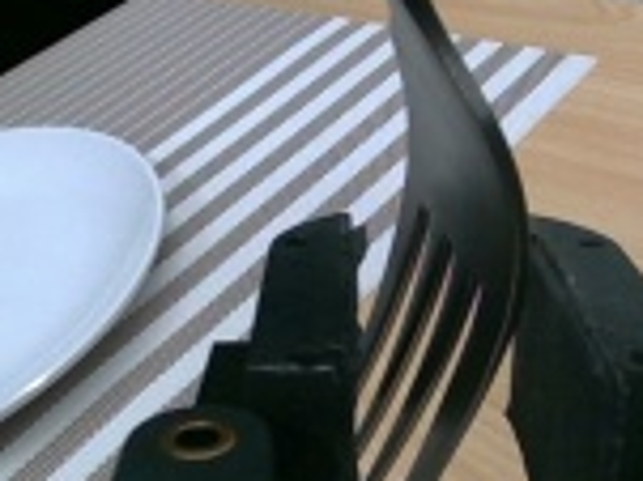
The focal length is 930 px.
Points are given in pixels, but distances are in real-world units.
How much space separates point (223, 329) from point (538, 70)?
183 mm

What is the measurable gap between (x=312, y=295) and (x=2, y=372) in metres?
0.253

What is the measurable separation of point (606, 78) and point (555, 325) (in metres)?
0.314

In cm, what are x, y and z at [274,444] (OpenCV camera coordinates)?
(-0.4, 1.6, 7.4)

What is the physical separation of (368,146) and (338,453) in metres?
0.309

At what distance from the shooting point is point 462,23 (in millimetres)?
443

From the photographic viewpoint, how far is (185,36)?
0.505 meters

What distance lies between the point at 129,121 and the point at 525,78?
18.6cm

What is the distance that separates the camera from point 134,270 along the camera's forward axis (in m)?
0.319

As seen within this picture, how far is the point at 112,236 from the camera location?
1.158 ft

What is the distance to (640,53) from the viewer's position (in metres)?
0.385

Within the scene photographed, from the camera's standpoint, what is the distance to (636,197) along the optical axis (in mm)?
313

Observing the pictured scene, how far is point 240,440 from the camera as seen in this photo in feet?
0.228

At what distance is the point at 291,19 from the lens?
19.43 inches

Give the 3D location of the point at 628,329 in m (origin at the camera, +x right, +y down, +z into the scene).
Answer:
(0.026, 0.008, 0.078)

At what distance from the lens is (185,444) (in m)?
0.071

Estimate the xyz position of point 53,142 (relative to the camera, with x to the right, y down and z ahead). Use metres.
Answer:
(-0.116, -0.043, 0.407)
